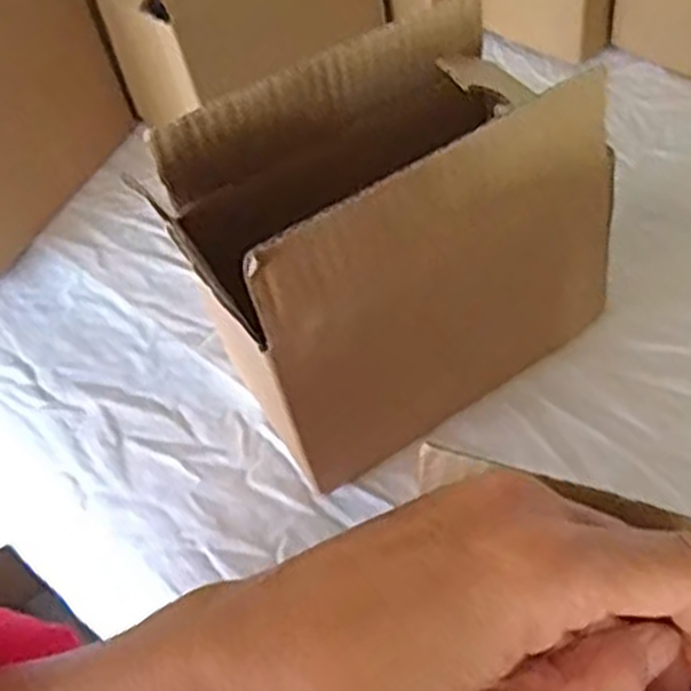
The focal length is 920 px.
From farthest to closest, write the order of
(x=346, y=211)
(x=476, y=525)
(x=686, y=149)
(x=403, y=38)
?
(x=686, y=149)
(x=403, y=38)
(x=346, y=211)
(x=476, y=525)

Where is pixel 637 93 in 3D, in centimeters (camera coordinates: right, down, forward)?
(19.8, -17.1, 60.4)

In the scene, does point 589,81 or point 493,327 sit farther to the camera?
point 493,327

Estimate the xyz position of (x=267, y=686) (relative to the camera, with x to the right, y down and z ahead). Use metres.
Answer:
(-0.017, 0.074, 0.207)

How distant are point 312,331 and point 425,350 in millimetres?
64

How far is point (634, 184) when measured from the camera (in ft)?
1.808

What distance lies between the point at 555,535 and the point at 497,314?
21.8 cm

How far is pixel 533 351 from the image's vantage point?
458 mm

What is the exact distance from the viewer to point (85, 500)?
46.8 cm

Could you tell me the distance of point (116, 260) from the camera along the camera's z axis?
0.572m

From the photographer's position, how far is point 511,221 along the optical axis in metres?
0.378

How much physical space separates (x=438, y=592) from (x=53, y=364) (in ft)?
1.234

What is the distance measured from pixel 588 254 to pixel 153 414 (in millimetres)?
240

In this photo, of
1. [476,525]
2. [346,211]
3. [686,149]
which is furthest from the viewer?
[686,149]

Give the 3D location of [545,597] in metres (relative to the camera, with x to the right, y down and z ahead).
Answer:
(0.043, 0.054, 0.199)

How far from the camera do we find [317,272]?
343 mm

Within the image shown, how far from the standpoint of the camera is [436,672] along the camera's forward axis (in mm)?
201

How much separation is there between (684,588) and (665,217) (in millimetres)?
360

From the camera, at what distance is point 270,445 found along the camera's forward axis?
0.474m

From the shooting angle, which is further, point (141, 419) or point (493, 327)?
point (141, 419)

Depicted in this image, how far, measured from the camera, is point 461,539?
0.681ft

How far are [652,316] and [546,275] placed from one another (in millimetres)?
91

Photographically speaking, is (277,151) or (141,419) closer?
(277,151)
